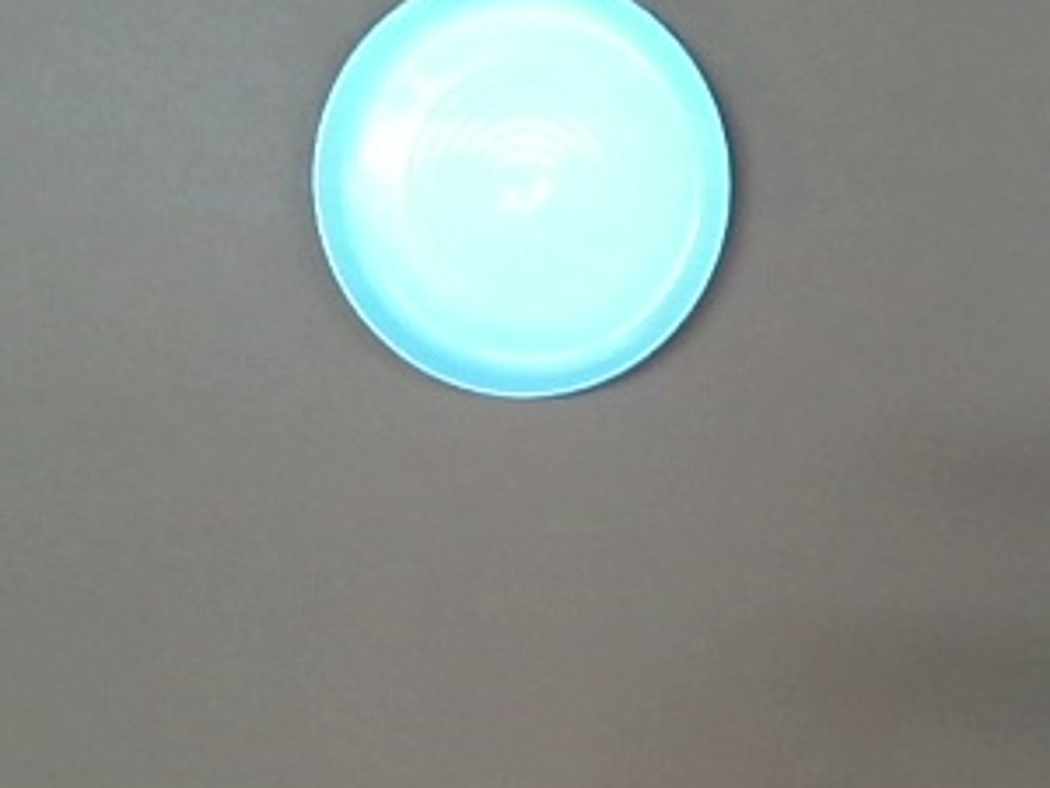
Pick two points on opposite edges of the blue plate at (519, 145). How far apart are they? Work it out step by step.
Actual size ≈ 18.4 cm
Edge pixels: (313, 183), (729, 183)
Size in the image = 729 - 313 = 416 px
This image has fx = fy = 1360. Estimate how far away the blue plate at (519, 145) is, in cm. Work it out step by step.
Distance = focal length × actual size / size in the image = 1360 × 18.4 / 416 = 60.2 cm
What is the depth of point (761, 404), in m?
0.626
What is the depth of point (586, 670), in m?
0.654
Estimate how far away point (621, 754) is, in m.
0.662
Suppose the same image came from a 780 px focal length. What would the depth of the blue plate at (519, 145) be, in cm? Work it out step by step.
Distance = focal length × actual size / size in the image = 780 × 18.4 / 416 = 34.5 cm
